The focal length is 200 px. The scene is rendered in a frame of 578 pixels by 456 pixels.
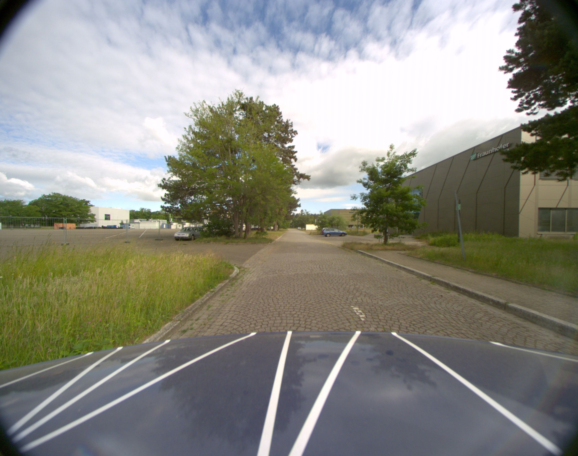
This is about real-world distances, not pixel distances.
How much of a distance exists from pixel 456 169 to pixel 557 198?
28.2ft

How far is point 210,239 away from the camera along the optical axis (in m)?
18.8

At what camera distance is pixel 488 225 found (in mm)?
19855

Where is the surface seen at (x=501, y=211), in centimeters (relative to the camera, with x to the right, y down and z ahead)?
(1936, -175, 1860)

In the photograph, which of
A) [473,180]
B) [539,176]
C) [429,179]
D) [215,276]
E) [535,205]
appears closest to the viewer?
[215,276]

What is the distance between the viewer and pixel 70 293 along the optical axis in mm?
2835

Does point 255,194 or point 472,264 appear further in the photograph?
point 255,194

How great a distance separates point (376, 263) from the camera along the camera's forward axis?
9.84 m

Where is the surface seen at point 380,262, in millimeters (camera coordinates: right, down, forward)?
(4312, 1535, 9664)

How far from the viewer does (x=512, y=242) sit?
598 inches

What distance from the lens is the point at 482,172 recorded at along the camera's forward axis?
20573 millimetres

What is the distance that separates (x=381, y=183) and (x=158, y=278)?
14891mm

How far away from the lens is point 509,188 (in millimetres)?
18044

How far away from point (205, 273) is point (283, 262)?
4.56 meters

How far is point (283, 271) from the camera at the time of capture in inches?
299

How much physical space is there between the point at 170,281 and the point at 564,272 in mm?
10700

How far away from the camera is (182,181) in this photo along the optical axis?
20.7 metres

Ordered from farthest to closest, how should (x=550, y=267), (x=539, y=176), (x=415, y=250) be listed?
(x=415, y=250), (x=539, y=176), (x=550, y=267)

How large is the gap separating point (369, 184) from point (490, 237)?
11.2 metres

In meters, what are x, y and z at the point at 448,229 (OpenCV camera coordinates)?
(16.65, -0.08, 21.37)

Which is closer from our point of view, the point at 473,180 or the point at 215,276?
the point at 215,276

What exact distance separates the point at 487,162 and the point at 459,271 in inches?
801

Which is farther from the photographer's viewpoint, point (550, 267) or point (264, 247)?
point (264, 247)
